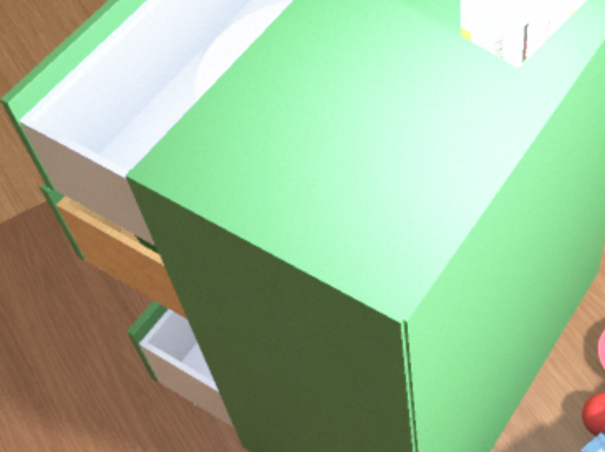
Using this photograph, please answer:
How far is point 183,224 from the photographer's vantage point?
3.286 ft

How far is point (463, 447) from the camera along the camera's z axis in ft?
4.261

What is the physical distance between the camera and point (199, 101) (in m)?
1.035

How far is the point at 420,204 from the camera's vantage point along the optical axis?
3.078 feet

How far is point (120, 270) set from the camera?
1.284m

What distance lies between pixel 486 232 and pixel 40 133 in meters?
0.454

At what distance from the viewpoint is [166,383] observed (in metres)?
1.570

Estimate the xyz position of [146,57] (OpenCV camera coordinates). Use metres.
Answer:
(-0.172, -0.189, 1.209)

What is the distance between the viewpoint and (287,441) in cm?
136.2

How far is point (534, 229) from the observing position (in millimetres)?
1119

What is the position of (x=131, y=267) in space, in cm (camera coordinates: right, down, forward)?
(-19.3, 4.7, 124.8)

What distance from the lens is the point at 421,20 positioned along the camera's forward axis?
3.486 feet

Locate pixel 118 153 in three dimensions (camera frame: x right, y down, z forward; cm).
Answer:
(-20.3, -8.2, 121.5)
